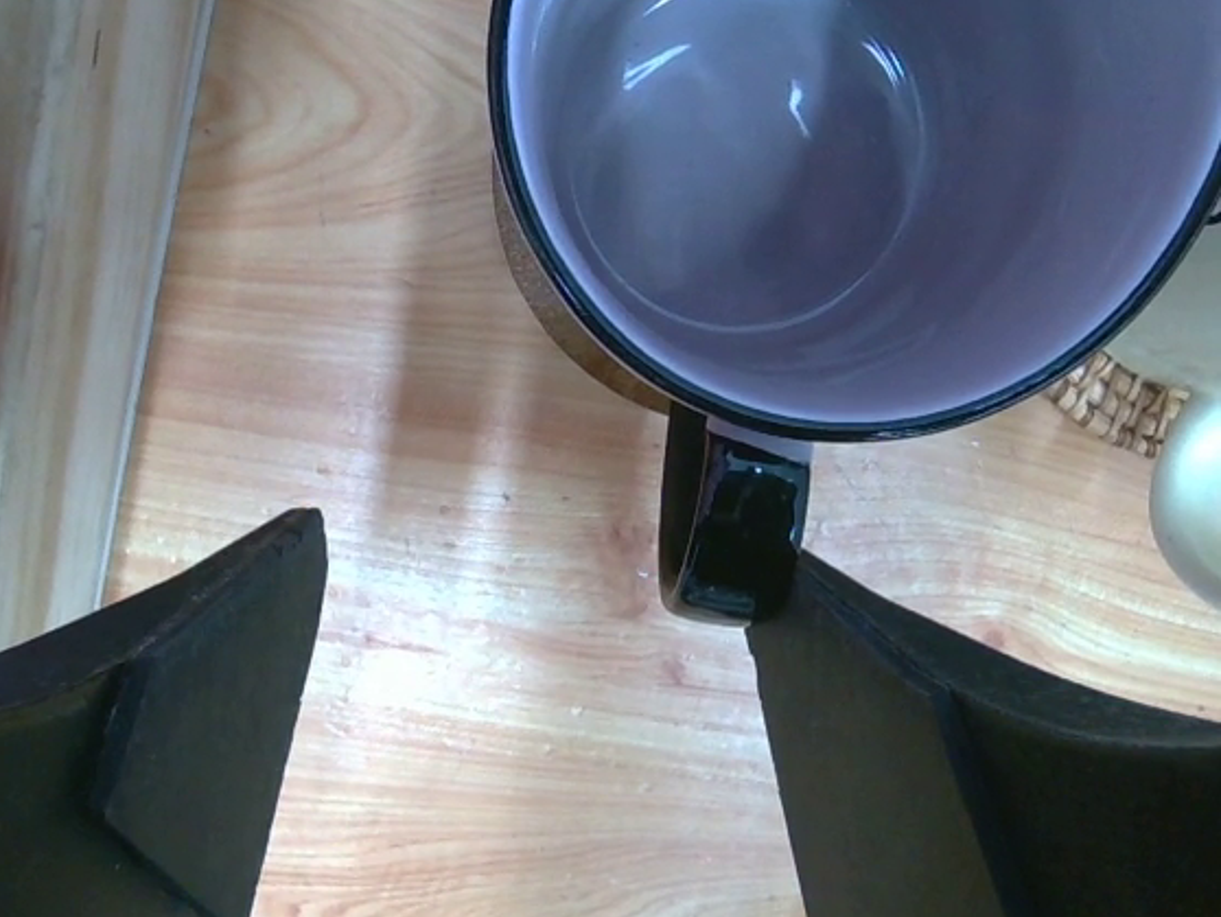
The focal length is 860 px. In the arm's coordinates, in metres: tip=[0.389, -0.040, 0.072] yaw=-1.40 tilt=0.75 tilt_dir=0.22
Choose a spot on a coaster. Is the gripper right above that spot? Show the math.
Coaster: pixel (552, 331)
Spot straight below the gripper: (542, 484)
Offset right in the picture: about 0.001 m
Offset up in the picture: about 0.036 m
Picture right, in the arm's axes = (cos(yaw), sin(yaw)) = (cos(-1.40), sin(-1.40)) = (0.170, -0.985)
Picture up, in the arm's axes = (-sin(yaw), cos(yaw)) = (0.985, 0.170)
Move = offset right * picture right + offset up * picture up = 0.001 * (0.170, -0.985) + 0.036 * (0.985, 0.170) = (0.036, 0.005) m
Target = tip + move = (0.389, -0.040) + (0.036, 0.005) = (0.425, -0.035) m
Distance to move = sqrt(0.036^2 + 0.005^2) = 0.036 m
Lined up (within 0.02 m)? 0.036 >= 0.02, so no
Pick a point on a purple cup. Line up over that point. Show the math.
Purple cup: pixel (852, 143)
Spot straight below the gripper: (542, 484)
Offset right in the picture: about 0.063 m
Offset up in the picture: about 0.077 m
Picture right, in the arm's axes = (cos(yaw), sin(yaw)) = (cos(-1.40), sin(-1.40)) = (0.170, -0.985)
Picture up, in the arm's axes = (-sin(yaw), cos(yaw)) = (0.985, 0.170)
Move = offset right * picture right + offset up * picture up = 0.063 * (0.170, -0.985) + 0.077 * (0.985, 0.170) = (0.087, -0.049) m
Target = tip + move = (0.389, -0.040) + (0.087, -0.049) = (0.476, -0.089) m
Distance to move = sqrt(0.087^2 + (-0.049)^2) = 0.100 m
Lined up to begin with (within 0.02 m)? 0.100 >= 0.02, so no
